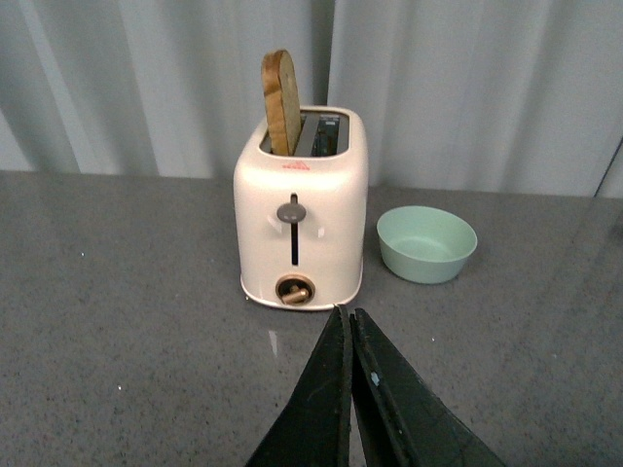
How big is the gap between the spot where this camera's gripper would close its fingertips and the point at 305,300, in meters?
0.288

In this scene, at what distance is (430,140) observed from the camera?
2.077 ft

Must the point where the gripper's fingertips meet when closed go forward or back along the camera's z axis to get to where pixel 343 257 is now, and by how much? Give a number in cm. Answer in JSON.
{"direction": "forward", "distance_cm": 27.1}

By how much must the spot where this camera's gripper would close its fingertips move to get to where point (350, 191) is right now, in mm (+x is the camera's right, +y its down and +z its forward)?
(26, -63, 238)

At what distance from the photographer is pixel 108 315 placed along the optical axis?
41.5 centimetres

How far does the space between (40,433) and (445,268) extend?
0.405m

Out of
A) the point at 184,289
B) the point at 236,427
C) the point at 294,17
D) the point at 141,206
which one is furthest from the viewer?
the point at 141,206

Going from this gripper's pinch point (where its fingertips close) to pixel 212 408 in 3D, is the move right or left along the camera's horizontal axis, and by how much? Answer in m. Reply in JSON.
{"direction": "left", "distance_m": 0.091}

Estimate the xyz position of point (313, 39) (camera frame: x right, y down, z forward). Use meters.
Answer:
(0.004, -0.282, 0.546)

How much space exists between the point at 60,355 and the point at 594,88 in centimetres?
76.1

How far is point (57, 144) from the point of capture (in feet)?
2.279

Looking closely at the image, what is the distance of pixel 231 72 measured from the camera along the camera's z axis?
0.591 m

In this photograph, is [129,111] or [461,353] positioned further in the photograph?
[129,111]

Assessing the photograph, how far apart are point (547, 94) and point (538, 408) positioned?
0.467 meters

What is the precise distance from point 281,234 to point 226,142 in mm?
370

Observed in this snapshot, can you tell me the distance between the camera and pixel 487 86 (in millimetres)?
577

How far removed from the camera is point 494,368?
0.361m

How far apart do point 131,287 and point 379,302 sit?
0.287m

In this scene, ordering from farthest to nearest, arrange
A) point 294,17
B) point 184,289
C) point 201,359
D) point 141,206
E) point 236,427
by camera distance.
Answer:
point 141,206, point 294,17, point 184,289, point 201,359, point 236,427

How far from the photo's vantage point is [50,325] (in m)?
0.402

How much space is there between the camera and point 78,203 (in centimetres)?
63.0

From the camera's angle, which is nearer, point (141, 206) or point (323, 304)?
point (323, 304)

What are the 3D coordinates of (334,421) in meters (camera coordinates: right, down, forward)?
(0.004, 0.029, 0.062)

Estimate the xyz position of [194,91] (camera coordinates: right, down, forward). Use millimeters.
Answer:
(-183, -231, 606)

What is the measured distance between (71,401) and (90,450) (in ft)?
0.180

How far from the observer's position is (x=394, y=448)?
6.2 cm

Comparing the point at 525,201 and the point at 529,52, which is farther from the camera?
the point at 525,201
